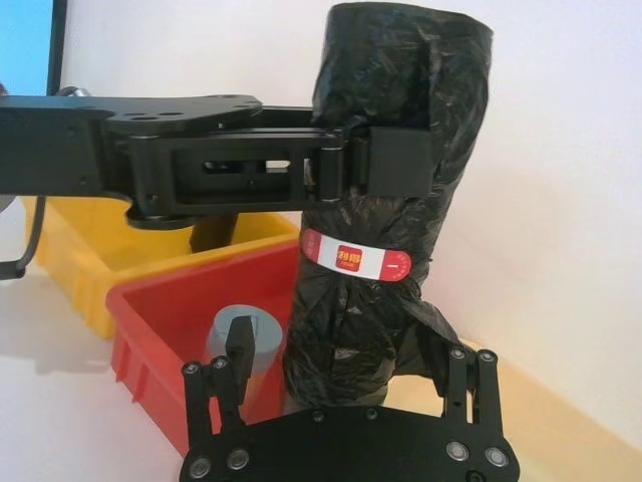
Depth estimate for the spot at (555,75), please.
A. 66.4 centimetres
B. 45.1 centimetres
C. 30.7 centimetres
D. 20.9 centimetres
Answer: C. 30.7 centimetres
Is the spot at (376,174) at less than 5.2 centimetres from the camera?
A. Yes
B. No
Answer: B. No
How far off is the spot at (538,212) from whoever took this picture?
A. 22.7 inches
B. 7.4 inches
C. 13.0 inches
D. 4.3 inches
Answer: C. 13.0 inches
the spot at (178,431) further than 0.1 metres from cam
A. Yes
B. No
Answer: A. Yes
